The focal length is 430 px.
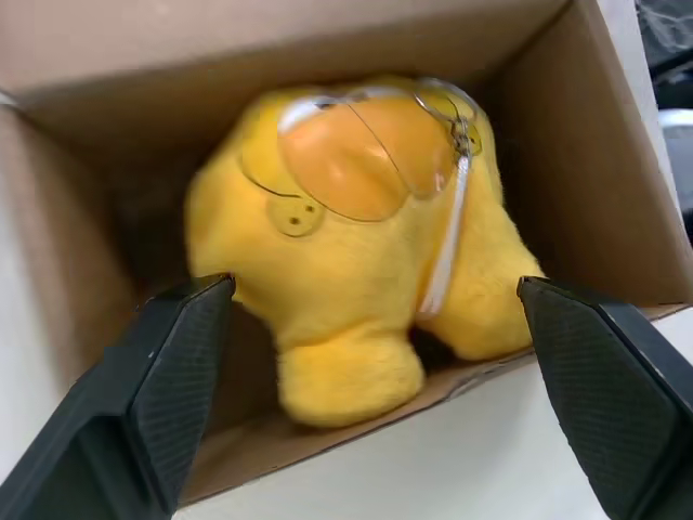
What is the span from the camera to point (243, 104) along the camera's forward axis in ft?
0.383

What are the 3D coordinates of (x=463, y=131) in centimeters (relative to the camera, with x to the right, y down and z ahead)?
(3.2, -3.5, 11.5)

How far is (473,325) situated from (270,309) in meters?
0.053

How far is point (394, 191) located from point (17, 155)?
8.0 cm

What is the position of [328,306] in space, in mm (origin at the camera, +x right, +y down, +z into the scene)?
(-4, 11, 103)

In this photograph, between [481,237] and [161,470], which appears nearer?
[161,470]

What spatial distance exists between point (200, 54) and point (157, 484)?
0.277ft

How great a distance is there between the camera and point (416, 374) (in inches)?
4.27

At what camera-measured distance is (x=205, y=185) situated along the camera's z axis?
0.109m

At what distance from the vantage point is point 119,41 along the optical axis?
0.088 metres

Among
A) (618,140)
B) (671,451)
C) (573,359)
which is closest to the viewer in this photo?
(671,451)

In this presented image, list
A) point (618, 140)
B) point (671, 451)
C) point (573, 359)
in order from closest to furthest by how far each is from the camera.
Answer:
point (671, 451) < point (573, 359) < point (618, 140)

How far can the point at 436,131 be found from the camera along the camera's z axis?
111mm

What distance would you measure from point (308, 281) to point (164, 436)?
0.155ft

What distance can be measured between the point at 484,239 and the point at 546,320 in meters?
0.031

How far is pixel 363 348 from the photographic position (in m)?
0.106

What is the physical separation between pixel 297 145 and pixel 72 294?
0.194ft

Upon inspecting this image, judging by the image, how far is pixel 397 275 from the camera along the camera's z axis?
10.7cm

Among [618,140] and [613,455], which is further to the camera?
[618,140]

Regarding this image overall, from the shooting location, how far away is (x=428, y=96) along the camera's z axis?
0.114m

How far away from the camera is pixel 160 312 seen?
0.241 feet

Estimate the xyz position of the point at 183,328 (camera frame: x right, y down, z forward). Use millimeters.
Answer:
(-27, 11, 72)

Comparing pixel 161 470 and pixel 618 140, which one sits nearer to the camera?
pixel 161 470
